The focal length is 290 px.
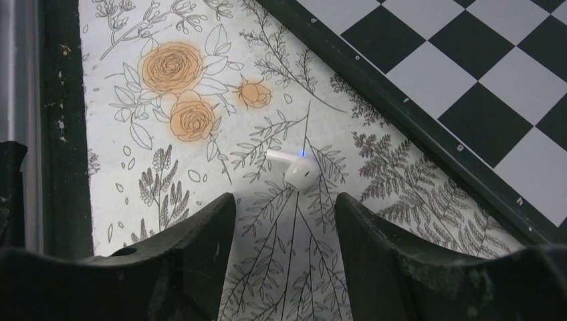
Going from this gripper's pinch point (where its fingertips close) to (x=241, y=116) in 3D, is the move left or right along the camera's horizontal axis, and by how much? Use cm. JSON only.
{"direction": "left", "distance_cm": 2.6}

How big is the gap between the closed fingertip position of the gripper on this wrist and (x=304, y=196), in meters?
0.012

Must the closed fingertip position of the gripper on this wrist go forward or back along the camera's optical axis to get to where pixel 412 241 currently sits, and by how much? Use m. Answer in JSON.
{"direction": "back", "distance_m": 0.066}

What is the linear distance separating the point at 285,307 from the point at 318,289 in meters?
0.018

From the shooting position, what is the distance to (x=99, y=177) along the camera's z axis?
157 mm

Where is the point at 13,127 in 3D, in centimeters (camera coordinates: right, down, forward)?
(-16.1, -2.1, 16.8)

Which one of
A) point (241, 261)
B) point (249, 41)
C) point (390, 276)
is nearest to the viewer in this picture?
point (390, 276)

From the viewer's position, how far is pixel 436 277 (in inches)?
1.95

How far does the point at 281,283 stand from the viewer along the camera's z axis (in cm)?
14.1

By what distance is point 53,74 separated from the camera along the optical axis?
0.657 ft

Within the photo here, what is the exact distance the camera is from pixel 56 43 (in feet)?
0.680

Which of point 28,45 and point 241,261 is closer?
point 241,261

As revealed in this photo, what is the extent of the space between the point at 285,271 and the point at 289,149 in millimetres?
65

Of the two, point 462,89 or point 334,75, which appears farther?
point 334,75

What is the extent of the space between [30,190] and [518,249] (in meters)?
0.269

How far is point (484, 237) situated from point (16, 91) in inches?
11.19

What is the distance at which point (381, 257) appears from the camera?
78 millimetres

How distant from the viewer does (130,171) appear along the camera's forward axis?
0.159 metres

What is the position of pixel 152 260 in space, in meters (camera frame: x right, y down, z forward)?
(-0.030, 0.022, 0.065)

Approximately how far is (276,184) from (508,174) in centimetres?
11.4

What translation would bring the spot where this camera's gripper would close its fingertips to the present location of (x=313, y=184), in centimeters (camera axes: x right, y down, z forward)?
(1.5, -0.7, 0.8)

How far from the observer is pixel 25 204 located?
0.159 metres

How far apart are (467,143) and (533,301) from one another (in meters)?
0.127

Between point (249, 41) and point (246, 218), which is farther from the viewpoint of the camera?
point (249, 41)

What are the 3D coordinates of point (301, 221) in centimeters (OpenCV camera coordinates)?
(0.8, 3.0, 15.0)

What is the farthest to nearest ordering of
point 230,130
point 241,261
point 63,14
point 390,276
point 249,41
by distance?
point 63,14
point 249,41
point 230,130
point 241,261
point 390,276

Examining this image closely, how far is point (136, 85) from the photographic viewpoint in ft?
0.580
